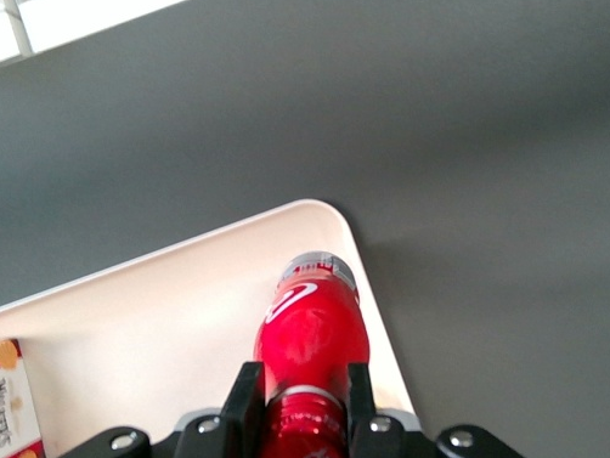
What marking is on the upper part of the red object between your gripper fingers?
A white curved, looping shape
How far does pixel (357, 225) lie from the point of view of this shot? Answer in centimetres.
38.0 cm.
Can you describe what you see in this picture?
My black gripper is around a red bottle over a pale cream tray on a grey surface, with part of a printed box at the left edge.
